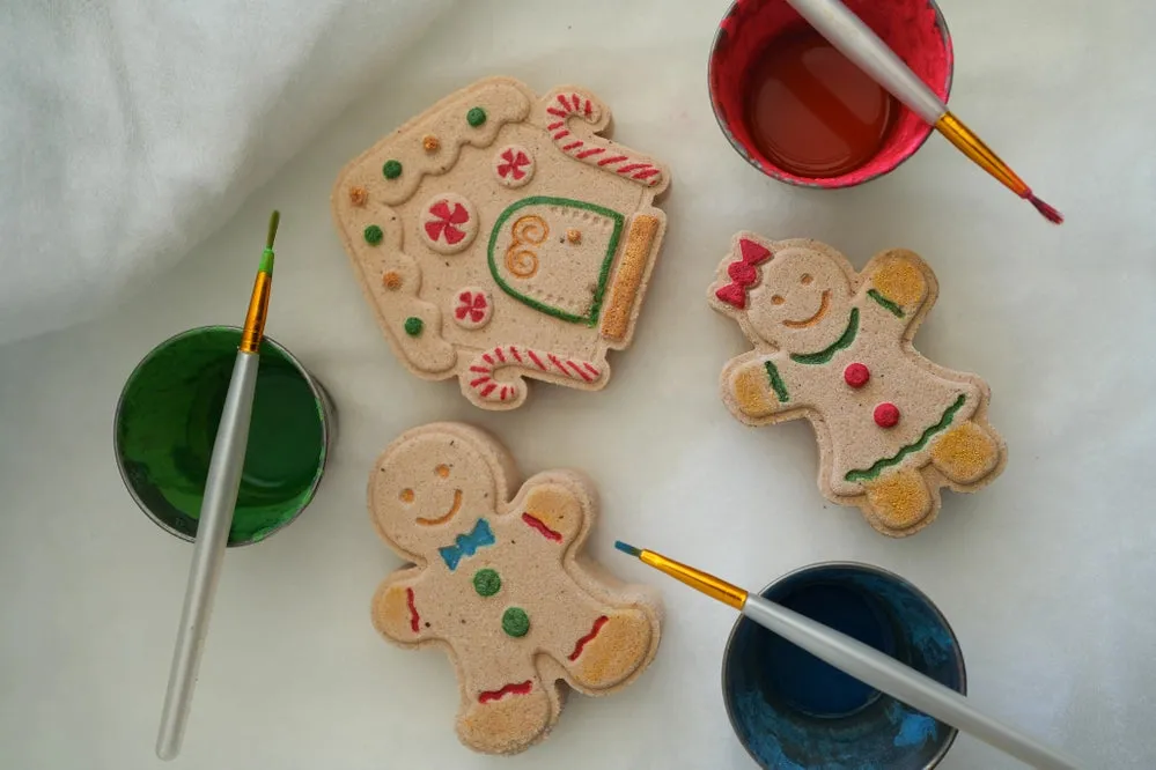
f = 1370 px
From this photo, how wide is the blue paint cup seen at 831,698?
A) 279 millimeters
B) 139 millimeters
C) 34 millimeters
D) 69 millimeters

D)

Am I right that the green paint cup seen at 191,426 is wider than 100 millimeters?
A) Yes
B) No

B)

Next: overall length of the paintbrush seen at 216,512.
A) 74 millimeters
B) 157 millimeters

B)

